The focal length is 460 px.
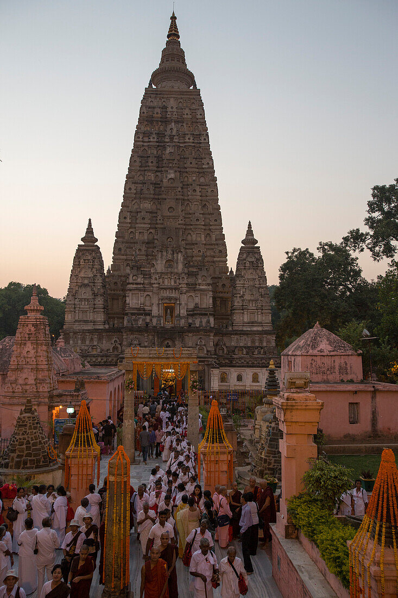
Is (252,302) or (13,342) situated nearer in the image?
(13,342)

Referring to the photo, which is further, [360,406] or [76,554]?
[360,406]

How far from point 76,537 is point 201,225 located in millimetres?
41757

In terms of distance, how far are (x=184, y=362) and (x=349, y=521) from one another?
42.7ft

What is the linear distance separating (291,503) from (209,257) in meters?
40.1

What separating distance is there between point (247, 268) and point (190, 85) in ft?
82.9

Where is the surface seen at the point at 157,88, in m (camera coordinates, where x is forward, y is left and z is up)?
(53.44, 4.81, 24.21)

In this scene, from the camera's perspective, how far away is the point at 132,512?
399 inches

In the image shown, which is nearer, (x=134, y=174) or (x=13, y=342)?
(x=13, y=342)

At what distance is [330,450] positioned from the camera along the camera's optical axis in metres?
18.8

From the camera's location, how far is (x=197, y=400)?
18891mm

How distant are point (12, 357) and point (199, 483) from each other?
8.61 meters

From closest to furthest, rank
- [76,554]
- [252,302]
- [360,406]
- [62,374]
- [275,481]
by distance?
1. [76,554]
2. [275,481]
3. [360,406]
4. [62,374]
5. [252,302]

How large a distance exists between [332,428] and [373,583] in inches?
595

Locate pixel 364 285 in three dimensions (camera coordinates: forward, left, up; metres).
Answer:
(42.50, -15.10, 1.22)

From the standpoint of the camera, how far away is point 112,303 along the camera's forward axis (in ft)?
154

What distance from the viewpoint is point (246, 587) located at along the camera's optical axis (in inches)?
289

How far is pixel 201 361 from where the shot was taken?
40188 mm

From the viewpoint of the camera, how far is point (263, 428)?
16.9 metres

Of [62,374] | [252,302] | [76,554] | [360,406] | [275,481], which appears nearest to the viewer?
[76,554]

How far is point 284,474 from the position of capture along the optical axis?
863cm

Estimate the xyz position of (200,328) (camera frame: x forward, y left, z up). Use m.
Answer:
(41.38, -0.10, -2.64)

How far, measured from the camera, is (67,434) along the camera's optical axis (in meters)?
14.4
